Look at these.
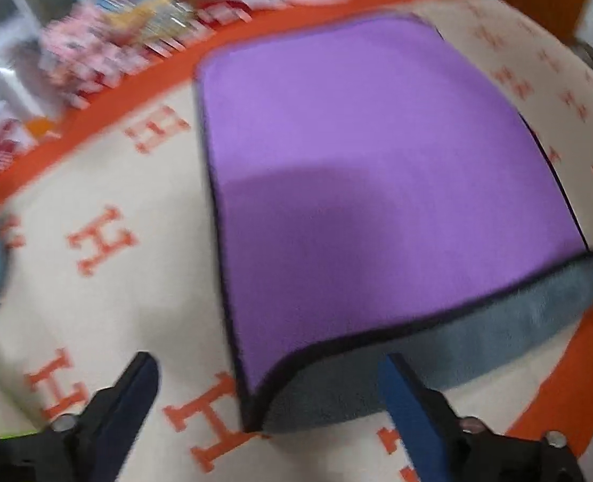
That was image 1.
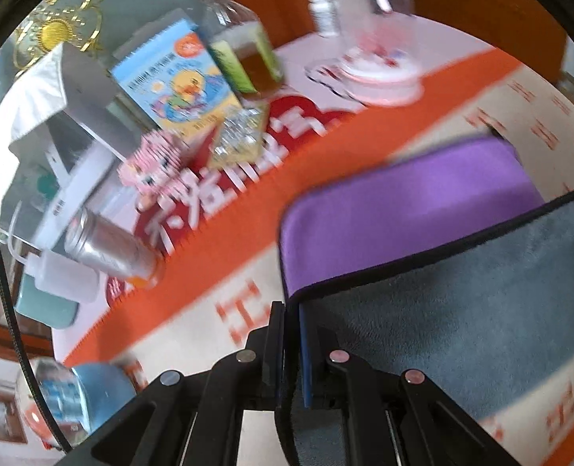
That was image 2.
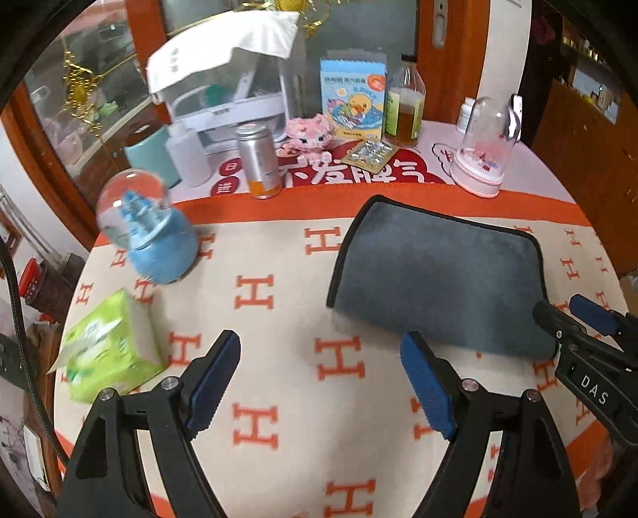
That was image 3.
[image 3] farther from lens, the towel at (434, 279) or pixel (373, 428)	The towel at (434, 279)
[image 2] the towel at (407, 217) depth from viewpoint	18.3 centimetres
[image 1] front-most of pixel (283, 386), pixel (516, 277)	Pixel (283, 386)
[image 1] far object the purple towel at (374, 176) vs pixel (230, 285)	The purple towel at (374, 176)
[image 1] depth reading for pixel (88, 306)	18.3 centimetres
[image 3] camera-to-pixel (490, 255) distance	26.9 centimetres
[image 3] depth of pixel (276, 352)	23.6 centimetres
